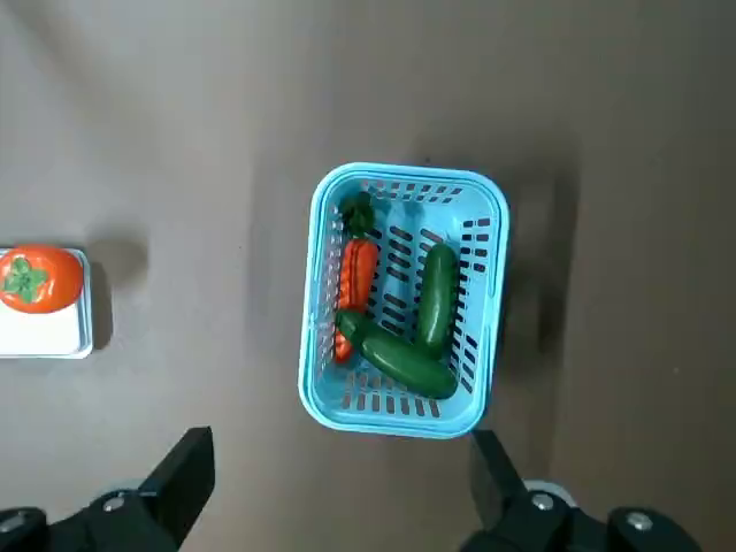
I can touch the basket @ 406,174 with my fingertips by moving 4.4 cm right, 12.3 cm up and 30.3 cm forward.
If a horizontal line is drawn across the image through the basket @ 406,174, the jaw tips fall below it.
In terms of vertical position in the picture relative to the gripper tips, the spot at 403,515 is further down.
